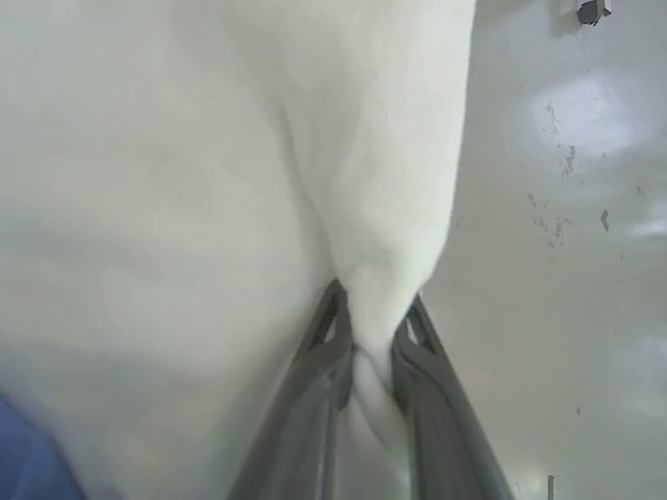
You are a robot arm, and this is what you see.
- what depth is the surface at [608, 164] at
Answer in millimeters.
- Roughly 1080 mm.
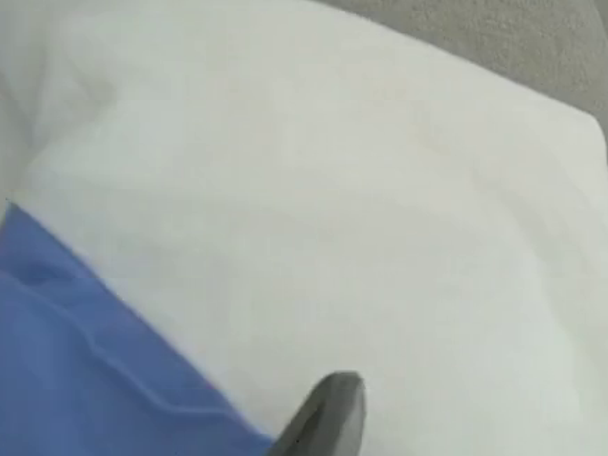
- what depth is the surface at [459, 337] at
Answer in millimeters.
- Roughly 150 mm.
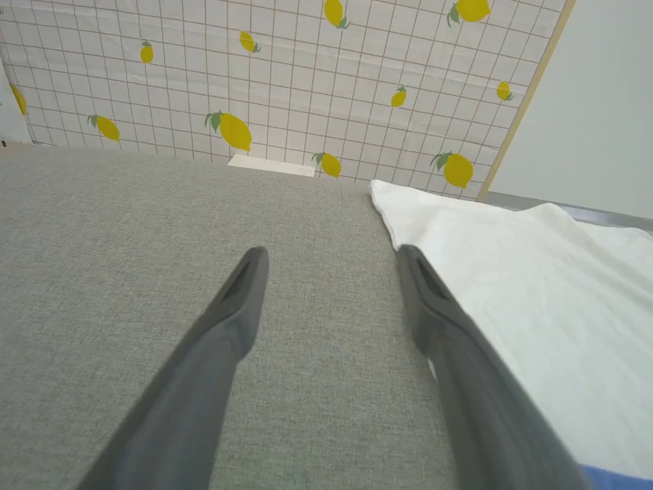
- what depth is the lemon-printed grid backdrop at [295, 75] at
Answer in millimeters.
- Roughly 755 mm.
